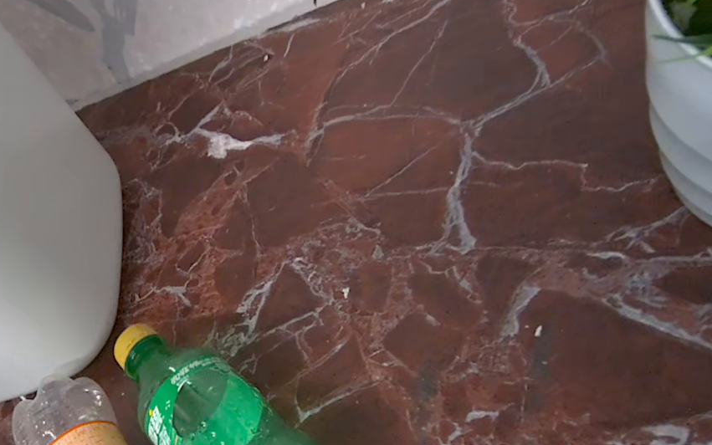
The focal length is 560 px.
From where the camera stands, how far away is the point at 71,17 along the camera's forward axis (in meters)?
0.499

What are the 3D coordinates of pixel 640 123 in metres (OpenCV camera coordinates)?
(0.140, -0.045, 0.358)

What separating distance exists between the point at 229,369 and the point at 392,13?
280mm

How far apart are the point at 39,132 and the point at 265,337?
0.617ft

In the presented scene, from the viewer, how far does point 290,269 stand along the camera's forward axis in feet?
1.213

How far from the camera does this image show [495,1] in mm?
430

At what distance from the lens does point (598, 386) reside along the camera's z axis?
29.6cm

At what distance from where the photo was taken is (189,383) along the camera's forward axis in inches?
11.10

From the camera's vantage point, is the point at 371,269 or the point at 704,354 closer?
the point at 704,354

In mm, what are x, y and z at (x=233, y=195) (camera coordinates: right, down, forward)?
(-92, -18, 415)

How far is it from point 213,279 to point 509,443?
0.664 ft

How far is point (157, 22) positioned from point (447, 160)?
0.995ft

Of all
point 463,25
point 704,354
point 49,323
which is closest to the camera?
point 704,354

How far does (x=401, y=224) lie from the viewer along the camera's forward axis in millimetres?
365

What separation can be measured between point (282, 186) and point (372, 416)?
166 millimetres

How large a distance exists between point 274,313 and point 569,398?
162 millimetres

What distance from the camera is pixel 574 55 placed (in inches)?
15.41

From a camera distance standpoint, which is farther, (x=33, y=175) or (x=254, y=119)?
(x=254, y=119)

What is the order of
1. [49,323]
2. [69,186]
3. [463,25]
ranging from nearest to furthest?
[49,323]
[69,186]
[463,25]

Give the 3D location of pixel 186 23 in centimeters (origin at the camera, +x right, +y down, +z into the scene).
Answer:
(-15.8, -17.1, 52.0)

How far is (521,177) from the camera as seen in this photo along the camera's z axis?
0.360m

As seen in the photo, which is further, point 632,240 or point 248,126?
point 248,126

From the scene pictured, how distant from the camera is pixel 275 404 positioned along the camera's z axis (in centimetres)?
32.8
